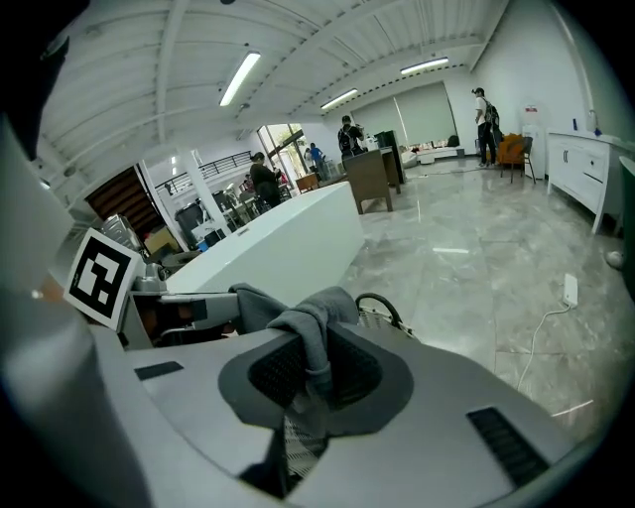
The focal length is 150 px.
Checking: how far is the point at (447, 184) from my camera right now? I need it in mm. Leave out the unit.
1865

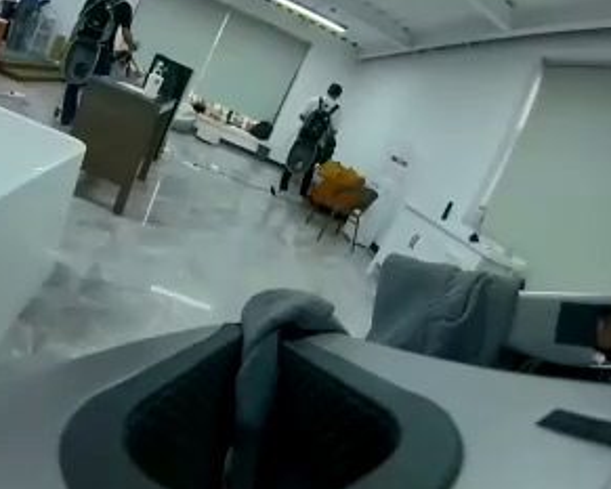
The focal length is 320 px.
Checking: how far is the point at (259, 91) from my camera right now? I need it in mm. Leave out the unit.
4395

